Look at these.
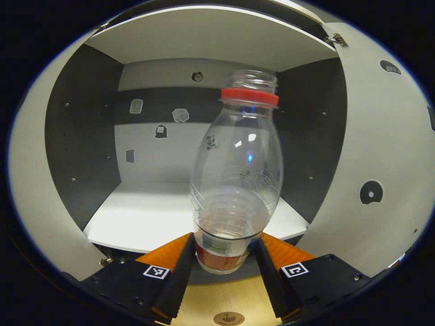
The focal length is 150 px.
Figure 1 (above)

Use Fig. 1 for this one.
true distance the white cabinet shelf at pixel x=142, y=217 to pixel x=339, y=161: 40.6 centimeters
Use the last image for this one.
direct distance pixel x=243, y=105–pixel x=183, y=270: 12.9 centimeters
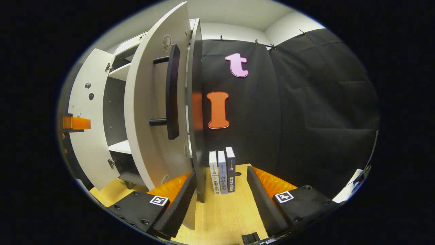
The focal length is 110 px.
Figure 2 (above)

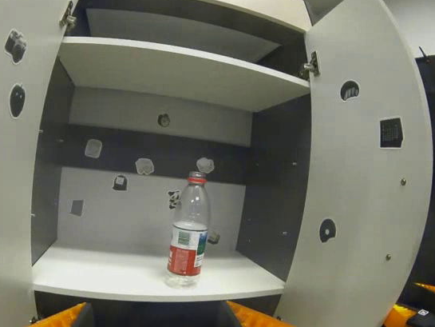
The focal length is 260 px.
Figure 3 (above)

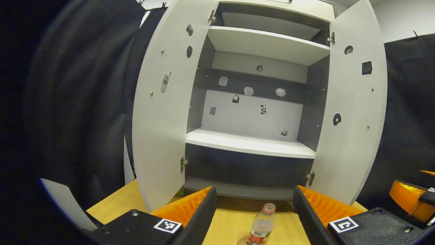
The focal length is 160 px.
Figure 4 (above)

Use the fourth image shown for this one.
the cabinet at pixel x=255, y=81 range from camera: 72.6 centimeters
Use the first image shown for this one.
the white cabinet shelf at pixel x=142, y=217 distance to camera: 26.3 centimeters
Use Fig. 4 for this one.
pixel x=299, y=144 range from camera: 61.9 centimeters
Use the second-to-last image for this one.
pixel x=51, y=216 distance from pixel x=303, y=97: 62.2 centimeters
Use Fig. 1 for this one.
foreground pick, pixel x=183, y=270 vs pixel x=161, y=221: Pixel x=183, y=270
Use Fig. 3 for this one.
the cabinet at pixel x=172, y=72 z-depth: 48.1 centimeters
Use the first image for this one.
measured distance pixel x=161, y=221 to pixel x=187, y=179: 20.0 centimeters
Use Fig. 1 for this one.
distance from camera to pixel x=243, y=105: 6.7 centimeters
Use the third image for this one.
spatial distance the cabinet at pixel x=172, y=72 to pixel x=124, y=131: 22.5 centimeters
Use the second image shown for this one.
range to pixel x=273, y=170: 91.5 centimeters
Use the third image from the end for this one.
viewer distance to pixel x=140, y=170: 9.5 centimeters
